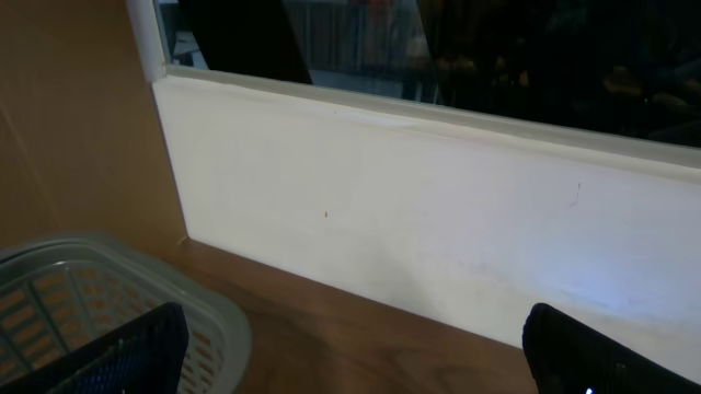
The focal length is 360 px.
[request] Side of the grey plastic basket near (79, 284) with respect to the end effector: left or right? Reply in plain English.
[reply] Relative to the gripper, the grey plastic basket is on the left.
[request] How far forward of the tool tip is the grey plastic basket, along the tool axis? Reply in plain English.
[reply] Measured along the approach axis, the fingertips are short of the grey plastic basket by 241 millimeters.
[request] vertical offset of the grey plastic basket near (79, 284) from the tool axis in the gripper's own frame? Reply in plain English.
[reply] The gripper's vertical error to the grey plastic basket near (79, 284), expressed in its own frame, is 190 millimeters down.
